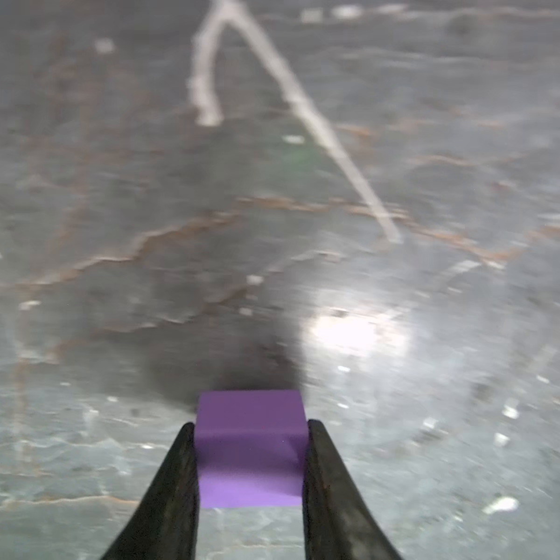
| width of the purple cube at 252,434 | 3.0 centimeters. |
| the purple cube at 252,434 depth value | 8.2 centimeters. |
